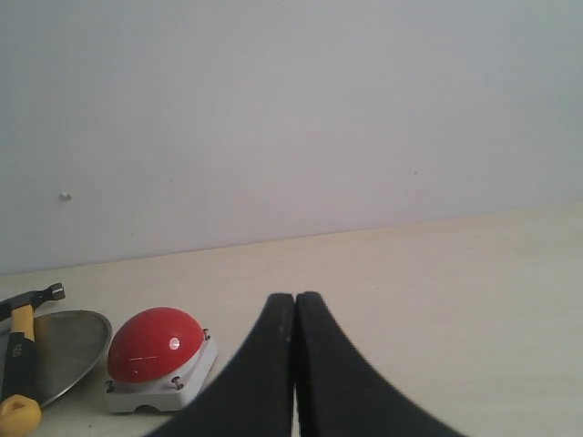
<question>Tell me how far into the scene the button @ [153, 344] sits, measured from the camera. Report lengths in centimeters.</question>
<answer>Estimated at 40.9 centimeters.</answer>
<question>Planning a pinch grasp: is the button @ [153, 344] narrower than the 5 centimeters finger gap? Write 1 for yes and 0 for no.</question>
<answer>0</answer>
